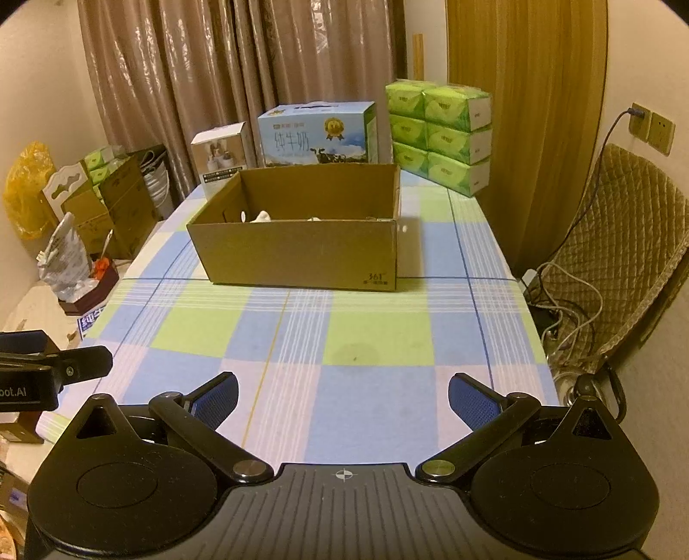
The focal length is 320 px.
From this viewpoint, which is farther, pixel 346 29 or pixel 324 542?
pixel 346 29

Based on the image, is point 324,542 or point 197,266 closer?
point 324,542

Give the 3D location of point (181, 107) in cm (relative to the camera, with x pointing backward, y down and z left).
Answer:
(-137.8, -104.9, 89.2)

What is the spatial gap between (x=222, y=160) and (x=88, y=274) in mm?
853

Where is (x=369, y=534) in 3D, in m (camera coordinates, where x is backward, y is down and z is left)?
(-0.041, 0.038, -0.004)

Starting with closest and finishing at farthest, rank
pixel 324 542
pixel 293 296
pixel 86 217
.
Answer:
pixel 324 542 → pixel 293 296 → pixel 86 217

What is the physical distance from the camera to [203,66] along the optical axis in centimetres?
125.8

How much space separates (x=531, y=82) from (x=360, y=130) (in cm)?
50.8

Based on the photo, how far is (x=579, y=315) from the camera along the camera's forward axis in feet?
2.53

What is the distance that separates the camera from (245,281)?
54.4cm

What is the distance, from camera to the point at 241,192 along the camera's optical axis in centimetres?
64.1

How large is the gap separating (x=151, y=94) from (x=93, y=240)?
35.50 inches

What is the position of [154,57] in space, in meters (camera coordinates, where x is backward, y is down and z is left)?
(-1.138, -1.297, 1.020)

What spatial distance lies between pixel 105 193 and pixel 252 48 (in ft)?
3.20

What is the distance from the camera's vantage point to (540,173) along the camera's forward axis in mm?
795

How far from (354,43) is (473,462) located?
171.5cm

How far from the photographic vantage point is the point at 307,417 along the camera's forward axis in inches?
14.45

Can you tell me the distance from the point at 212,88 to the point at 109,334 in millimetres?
1479

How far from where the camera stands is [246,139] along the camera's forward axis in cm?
73.3

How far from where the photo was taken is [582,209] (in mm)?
742

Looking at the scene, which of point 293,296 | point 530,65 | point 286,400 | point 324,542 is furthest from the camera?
point 530,65

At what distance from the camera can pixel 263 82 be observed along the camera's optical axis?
131.7 cm

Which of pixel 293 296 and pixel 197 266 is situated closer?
pixel 293 296
